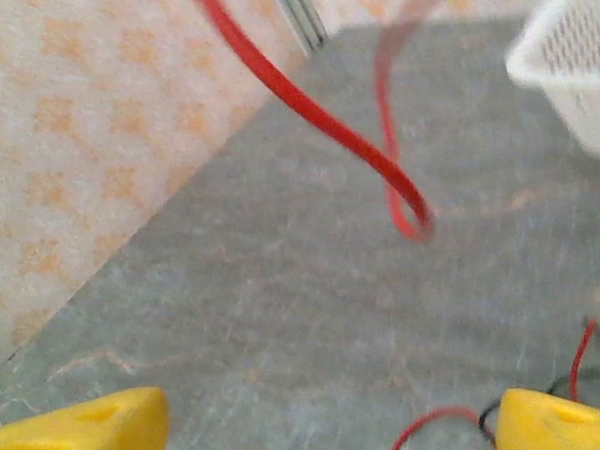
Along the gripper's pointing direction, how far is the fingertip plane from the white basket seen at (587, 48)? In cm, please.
Roughly 37.5 cm.
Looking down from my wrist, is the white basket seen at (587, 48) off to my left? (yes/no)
No.
